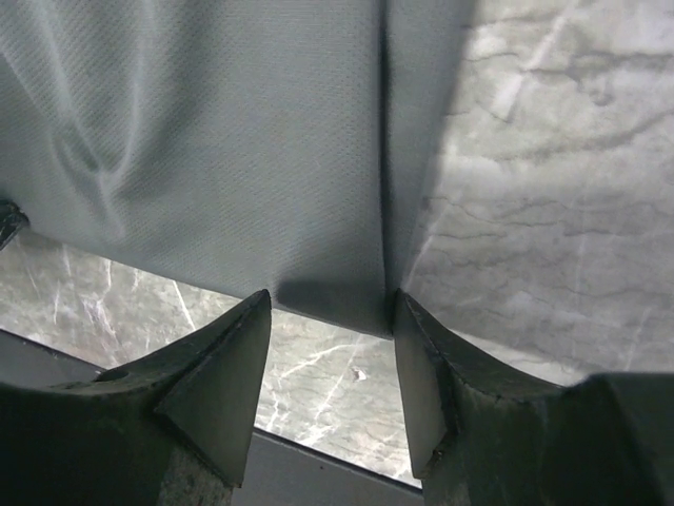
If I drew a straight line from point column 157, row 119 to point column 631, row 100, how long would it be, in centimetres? 13.6
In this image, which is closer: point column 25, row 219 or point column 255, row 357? point column 255, row 357
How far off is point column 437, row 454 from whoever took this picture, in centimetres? 7.7
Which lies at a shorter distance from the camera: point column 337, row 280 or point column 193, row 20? point column 193, row 20
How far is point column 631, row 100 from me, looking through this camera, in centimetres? 9.4
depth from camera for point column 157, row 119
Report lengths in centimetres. 13.7
